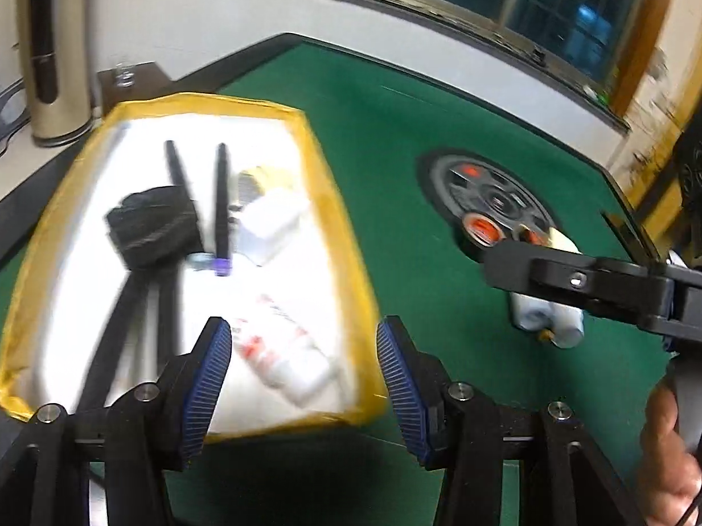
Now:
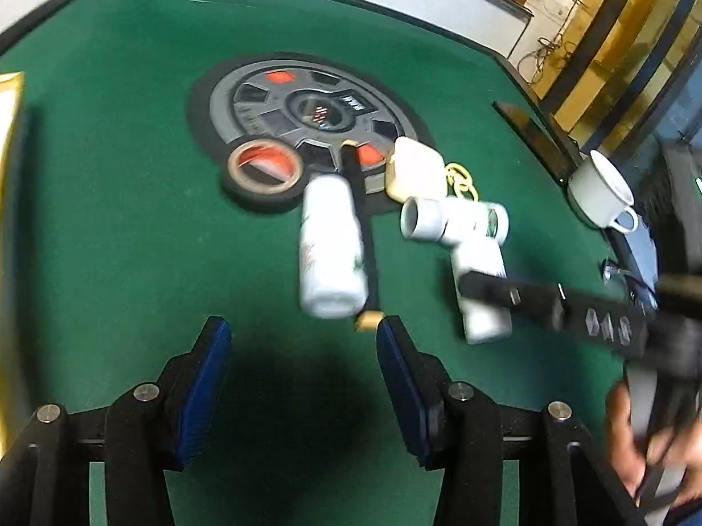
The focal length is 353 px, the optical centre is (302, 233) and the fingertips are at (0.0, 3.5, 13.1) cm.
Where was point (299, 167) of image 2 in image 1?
[501, 237]
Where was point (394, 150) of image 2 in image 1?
[549, 235]
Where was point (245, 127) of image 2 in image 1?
[460, 203]
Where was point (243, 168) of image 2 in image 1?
[474, 230]
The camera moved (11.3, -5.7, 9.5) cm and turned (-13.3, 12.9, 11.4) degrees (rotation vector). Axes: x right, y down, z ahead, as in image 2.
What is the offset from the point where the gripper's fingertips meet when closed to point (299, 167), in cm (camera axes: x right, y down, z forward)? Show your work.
In image 1: (501, 237)
Lens distortion: too large to triangulate
Depth by eye ≈ 22.3 cm
Right of the camera = (x − centre x) × depth ÷ focal length = (299 − 302) × 22.3 ÷ 353 = -0.2 cm
Down from the camera = (y − centre y) × depth ÷ focal length = (167 − 233) × 22.3 ÷ 353 = -4.2 cm
From the fingertips = (right, down, depth) − fingertips = (-0.2, -4.2, 22.3) − (0.0, 3.5, 13.1) = (-0.2, -7.7, 9.2) cm
Between the fingers? no
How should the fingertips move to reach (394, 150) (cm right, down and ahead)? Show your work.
In image 1: (549, 235)
Lens distortion: too large to triangulate
Depth by eye ≈ 25.7 cm
Right of the camera ≈ 7.0 cm
Down from the camera ≈ -6.3 cm
From the fingertips = (right, down, depth) − fingertips = (7.0, -6.3, 25.7) − (0.0, 3.5, 13.1) = (7.0, -9.8, 12.6) cm
Between the fingers? no
